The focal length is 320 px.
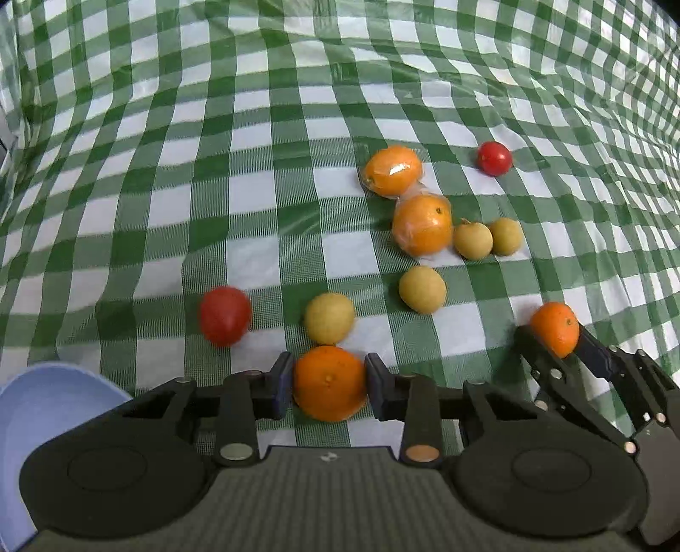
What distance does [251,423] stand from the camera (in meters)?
0.071

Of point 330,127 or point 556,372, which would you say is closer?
point 556,372

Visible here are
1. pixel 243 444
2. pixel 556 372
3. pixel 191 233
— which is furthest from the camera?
pixel 191 233

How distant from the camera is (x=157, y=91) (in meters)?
0.247

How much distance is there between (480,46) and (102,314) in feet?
1.580

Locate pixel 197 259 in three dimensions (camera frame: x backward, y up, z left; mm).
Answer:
(-183, 15, 83)

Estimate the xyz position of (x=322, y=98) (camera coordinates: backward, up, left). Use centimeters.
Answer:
(-25.3, 16.7, 0.8)

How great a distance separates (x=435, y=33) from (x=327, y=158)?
0.251 m

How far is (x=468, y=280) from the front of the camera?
191mm

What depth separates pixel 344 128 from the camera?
23.5cm

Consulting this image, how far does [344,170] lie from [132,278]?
16.3 cm

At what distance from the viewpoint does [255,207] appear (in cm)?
20.1

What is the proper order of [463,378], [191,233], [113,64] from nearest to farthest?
[463,378]
[191,233]
[113,64]

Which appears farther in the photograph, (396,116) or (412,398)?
(396,116)

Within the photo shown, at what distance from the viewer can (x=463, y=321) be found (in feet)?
0.589

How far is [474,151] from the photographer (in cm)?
23.8

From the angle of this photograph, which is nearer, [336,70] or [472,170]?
[472,170]

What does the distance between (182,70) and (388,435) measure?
373 millimetres

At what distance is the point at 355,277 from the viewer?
18.8 cm

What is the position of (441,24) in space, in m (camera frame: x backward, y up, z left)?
(-0.272, 0.316, -0.134)

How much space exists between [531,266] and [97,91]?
18.46 inches

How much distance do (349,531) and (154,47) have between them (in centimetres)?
40.7

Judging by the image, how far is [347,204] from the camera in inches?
8.15
